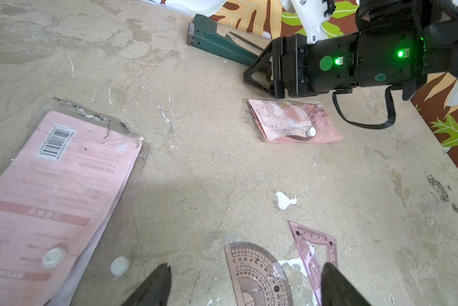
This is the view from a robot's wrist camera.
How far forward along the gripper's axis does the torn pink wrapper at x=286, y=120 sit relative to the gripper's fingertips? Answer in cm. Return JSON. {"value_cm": 25}
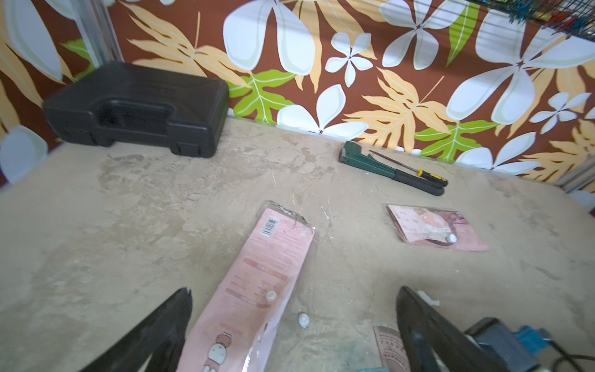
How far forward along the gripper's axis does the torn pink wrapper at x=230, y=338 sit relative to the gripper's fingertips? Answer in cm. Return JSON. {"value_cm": 6}
